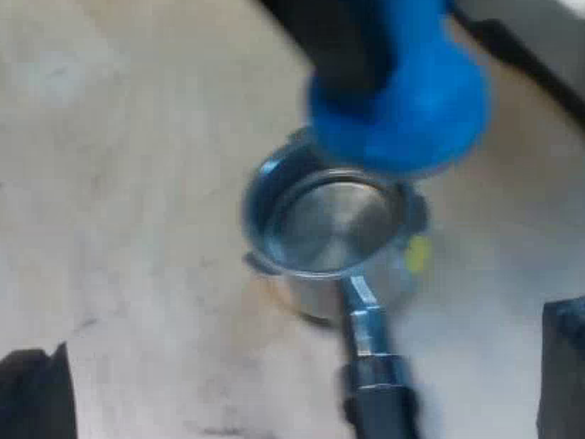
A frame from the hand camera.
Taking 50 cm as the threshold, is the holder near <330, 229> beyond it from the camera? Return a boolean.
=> False
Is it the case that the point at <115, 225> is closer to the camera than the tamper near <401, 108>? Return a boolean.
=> False
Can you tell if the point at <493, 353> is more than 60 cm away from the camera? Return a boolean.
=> False
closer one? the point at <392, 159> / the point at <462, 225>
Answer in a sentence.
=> Measured from the camera, the closer of the point at <392, 159> and the point at <462, 225> is the point at <392, 159>.
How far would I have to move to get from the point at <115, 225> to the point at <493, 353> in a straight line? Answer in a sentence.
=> The distance of the point at <115, 225> from the point at <493, 353> is about 14.8 cm.
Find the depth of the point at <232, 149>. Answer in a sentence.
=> In this image, the depth of the point at <232, 149> is roughly 34.8 cm.
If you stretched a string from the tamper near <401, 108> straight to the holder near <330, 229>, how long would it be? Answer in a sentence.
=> The Euclidean distance from the tamper near <401, 108> to the holder near <330, 229> measures 9.3 cm.
